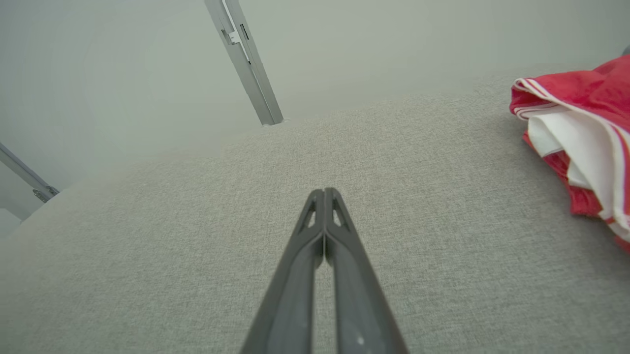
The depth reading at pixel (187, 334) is 7 inches.
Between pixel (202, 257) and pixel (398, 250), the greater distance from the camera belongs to pixel (202, 257).
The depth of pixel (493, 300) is 5 inches.
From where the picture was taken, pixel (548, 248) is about 6 inches away.
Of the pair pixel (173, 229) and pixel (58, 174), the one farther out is pixel (58, 174).
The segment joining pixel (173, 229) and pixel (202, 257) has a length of 3 inches.
